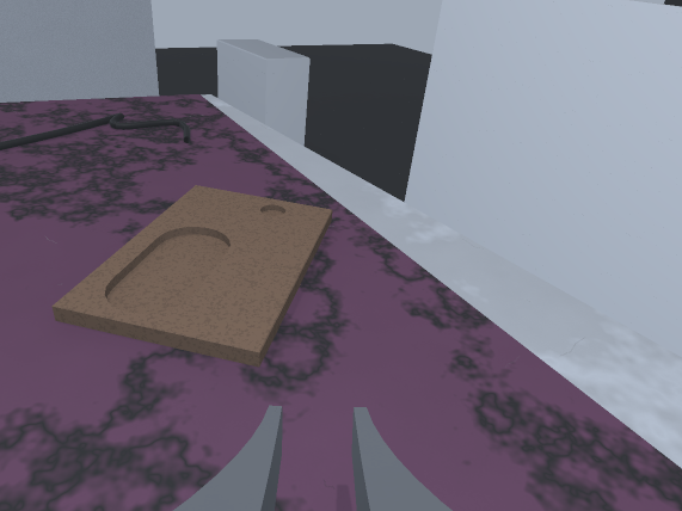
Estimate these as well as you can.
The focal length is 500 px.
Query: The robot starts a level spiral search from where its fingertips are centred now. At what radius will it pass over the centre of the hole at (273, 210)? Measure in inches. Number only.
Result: 7.3
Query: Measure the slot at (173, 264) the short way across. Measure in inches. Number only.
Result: 1.5
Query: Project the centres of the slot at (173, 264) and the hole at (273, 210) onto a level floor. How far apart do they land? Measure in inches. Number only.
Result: 3.1
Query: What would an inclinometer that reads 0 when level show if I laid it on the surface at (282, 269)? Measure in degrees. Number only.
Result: 0
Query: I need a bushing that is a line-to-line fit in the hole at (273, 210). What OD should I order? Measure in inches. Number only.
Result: 0.6
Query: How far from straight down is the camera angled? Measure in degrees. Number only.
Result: 60
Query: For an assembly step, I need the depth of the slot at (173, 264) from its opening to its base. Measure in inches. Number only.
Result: 0.2
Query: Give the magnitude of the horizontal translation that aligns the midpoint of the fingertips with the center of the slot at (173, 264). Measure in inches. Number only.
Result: 5.3
